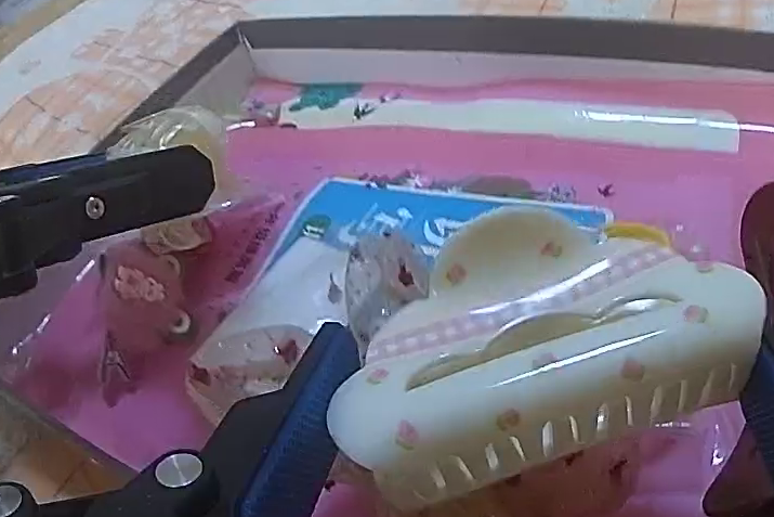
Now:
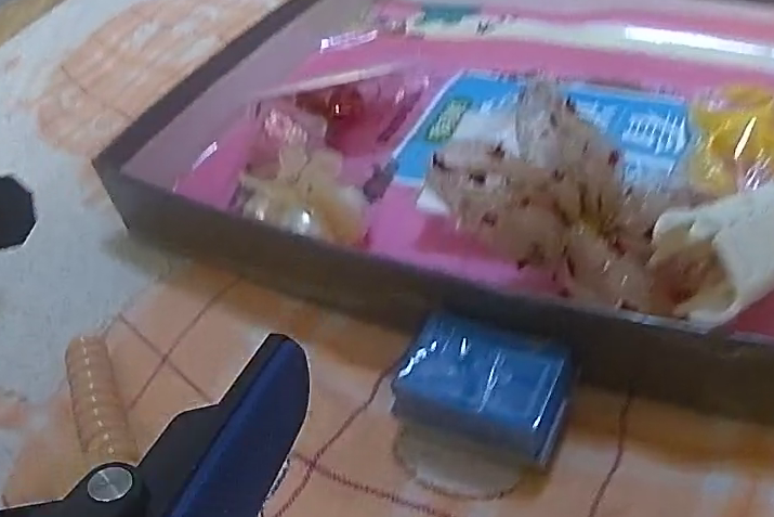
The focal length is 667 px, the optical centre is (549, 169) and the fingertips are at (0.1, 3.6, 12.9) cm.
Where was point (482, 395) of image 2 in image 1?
out of view
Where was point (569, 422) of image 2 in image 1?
out of view
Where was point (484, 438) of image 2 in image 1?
out of view
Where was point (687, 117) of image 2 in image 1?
[585, 229]
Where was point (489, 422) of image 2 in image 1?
out of view
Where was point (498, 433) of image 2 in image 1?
out of view
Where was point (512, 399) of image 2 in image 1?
out of view
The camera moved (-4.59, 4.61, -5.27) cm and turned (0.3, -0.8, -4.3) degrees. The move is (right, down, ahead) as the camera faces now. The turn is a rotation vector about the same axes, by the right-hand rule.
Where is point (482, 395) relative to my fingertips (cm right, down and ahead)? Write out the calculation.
Same point in image 1: out of view, so can't triangulate
Depth ≈ 15.7 cm
Right of the camera ≈ -1.6 cm
Down from the camera ≈ 5.5 cm
Offset = (right, down, depth) − fingertips = (-1.6, 5.5, 15.7) − (0.1, 3.6, 12.9) = (-1.7, 1.9, 2.8) cm
Between the fingers? no
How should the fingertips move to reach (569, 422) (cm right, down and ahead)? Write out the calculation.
Same point in image 1: out of view, so can't triangulate
Depth ≈ 17.5 cm
Right of the camera ≈ 0.6 cm
Down from the camera ≈ 7.0 cm
Offset = (right, down, depth) − fingertips = (0.6, 7.0, 17.5) − (0.1, 3.6, 12.9) = (0.5, 3.4, 4.6) cm
Between the fingers? no
